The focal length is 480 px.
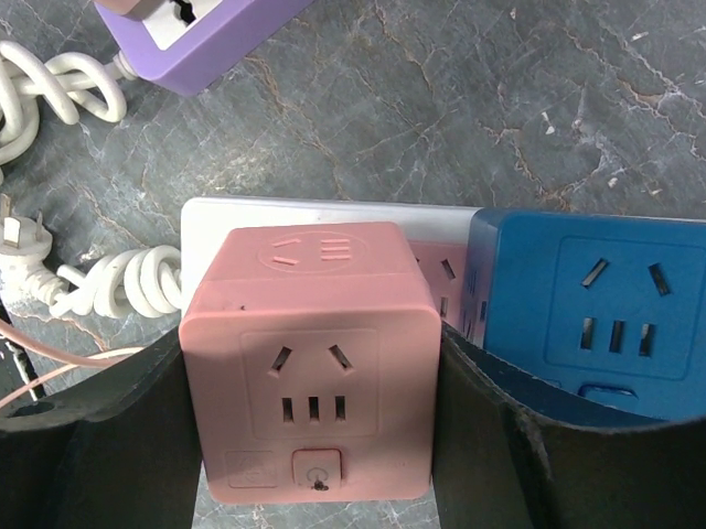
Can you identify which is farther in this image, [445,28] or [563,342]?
[445,28]

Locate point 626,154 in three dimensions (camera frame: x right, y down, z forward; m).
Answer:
(0.105, -0.042, 0.191)

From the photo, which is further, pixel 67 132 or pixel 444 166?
pixel 67 132

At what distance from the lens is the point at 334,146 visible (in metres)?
0.208

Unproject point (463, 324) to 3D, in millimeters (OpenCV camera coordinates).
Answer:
(38, 21, 167)

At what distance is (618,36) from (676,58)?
22mm

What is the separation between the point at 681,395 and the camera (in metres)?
0.115

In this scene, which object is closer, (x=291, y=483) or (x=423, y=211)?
(x=291, y=483)

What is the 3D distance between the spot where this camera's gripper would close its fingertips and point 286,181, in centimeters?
8.7

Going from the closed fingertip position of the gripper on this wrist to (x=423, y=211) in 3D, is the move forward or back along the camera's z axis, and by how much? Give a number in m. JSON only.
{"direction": "forward", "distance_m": 0.030}

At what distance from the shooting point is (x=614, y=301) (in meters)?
0.114

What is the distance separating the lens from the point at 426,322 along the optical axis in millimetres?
107

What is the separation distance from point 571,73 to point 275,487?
0.181 m

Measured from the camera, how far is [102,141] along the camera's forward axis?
22.6cm

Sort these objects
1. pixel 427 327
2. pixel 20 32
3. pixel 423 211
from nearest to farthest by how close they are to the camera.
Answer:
pixel 427 327
pixel 423 211
pixel 20 32

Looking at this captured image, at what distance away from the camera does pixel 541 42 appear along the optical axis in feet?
0.622

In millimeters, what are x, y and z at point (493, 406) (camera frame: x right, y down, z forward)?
(24, 24, 82)

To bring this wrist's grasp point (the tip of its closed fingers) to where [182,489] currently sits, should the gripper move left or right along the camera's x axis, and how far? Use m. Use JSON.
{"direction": "left", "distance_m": 0.027}

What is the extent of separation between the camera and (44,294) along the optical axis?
22.5 centimetres

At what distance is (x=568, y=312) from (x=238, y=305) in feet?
0.253

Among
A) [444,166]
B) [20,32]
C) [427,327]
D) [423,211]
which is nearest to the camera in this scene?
[427,327]

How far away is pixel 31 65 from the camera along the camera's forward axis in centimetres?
18.6

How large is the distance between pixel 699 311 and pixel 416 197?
4.48 inches

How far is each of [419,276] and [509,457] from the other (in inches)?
2.06

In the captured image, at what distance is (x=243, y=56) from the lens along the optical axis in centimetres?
20.8

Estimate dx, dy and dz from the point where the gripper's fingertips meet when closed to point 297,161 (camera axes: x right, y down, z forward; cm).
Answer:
(-1.3, -6.3, 6.3)

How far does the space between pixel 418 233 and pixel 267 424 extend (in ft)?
0.307
